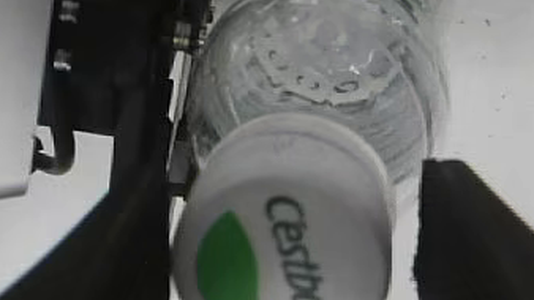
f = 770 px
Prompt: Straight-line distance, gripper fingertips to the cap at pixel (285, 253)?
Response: approximately 0.013 m

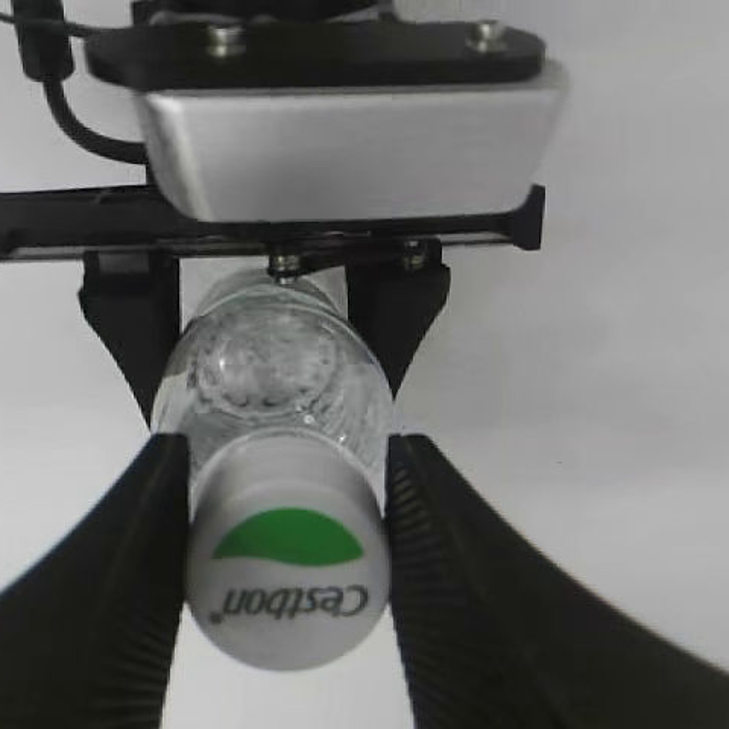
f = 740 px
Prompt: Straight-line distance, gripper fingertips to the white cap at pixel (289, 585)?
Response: approximately 0.021 m

